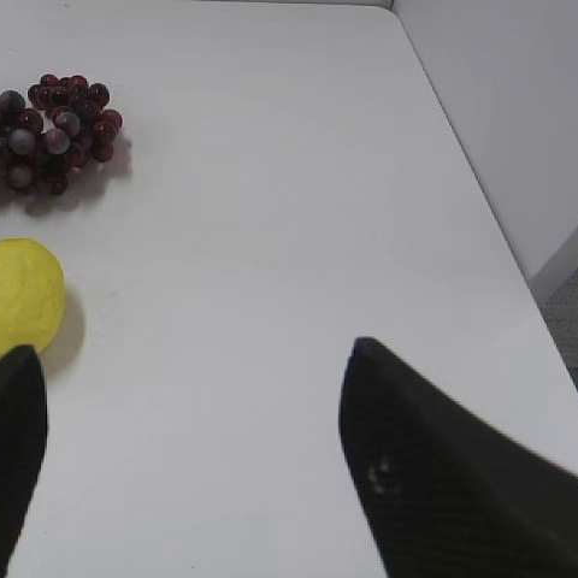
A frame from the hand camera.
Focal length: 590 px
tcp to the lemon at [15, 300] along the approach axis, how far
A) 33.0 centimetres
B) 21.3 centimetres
B)

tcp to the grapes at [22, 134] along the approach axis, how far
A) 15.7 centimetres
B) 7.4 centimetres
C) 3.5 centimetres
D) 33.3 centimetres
D)

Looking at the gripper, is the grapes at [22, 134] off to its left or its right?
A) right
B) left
B)

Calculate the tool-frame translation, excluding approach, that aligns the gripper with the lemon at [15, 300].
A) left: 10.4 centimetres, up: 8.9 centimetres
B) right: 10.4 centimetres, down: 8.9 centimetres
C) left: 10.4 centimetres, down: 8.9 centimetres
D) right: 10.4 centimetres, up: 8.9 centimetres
C)

